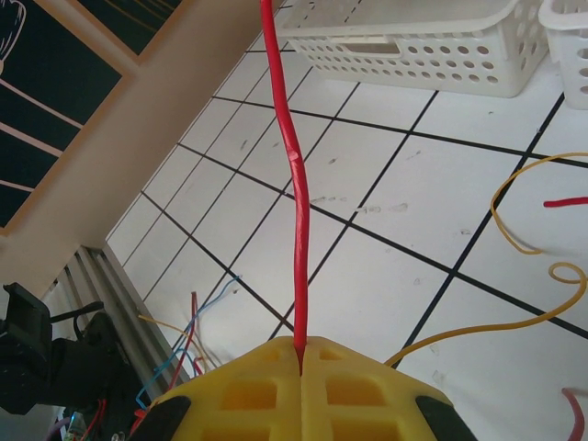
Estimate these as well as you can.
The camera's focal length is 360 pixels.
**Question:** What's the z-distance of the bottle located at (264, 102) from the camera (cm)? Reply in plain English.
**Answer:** I can't answer that: there isn't a bottle in the photo.

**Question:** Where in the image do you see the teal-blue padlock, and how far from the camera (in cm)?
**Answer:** I can't see the teal-blue padlock here.

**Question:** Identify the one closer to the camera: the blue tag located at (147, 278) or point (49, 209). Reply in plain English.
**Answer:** I don't see any blue tag in this image.

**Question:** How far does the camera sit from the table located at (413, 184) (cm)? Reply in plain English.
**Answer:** From where the picture was taken, the table located at (413, 184) is about 29.6 cm away.

